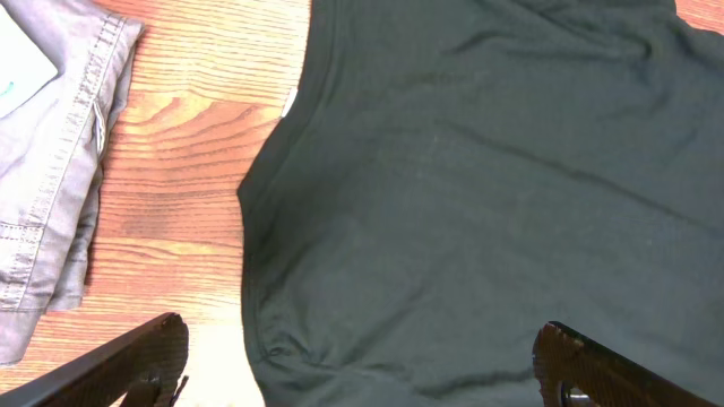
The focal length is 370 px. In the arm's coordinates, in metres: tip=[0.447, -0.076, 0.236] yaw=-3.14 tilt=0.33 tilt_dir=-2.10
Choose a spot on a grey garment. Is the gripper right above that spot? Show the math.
Grey garment: pixel (53, 131)
Going straight down, the gripper lands at: (316, 195)
Offset right in the image ≈ -0.175 m
Offset up in the image ≈ 0.053 m
Image right, in the arm's axes = (cos(yaw), sin(yaw)) = (cos(-3.14), sin(-3.14)) = (-1.000, -0.002)
Image up, in the arm's axes = (-sin(yaw), cos(yaw)) = (0.002, -1.000)
Move = offset right × image right + offset up × image up = -0.175 × (-1.000, -0.002) + 0.053 × (0.002, -1.000) = (0.175, -0.053) m
Target = tip + move = (0.447, -0.076) + (0.175, -0.053) = (0.622, -0.129) m
Length of the move = √(0.175² + (-0.053)²) = 0.183 m
Lined up (within 0.02 m)? 0.183 ≥ 0.02, so no
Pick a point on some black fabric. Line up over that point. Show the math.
Black fabric: pixel (481, 192)
Going straight down, the gripper lands at: (316, 195)
Offset right in the image ≈ 0.158 m
Offset up in the image ≈ 0.002 m
Image right, in the arm's axes = (cos(yaw), sin(yaw)) = (cos(-3.14), sin(-3.14)) = (-1.000, -0.002)
Image up, in the arm's axes = (-sin(yaw), cos(yaw)) = (0.002, -1.000)
Move = offset right × image right + offset up × image up = 0.158 × (-1.000, -0.002) + 0.002 × (0.002, -1.000) = (-0.158, -0.002) m
Target = tip + move = (0.447, -0.076) + (-0.158, -0.002) = (0.289, -0.078) m
Length of the move = √((-0.158)² + (-0.002)²) = 0.158 m
Already lined up (within 0.02 m)? 0.158 ≥ 0.02, so no
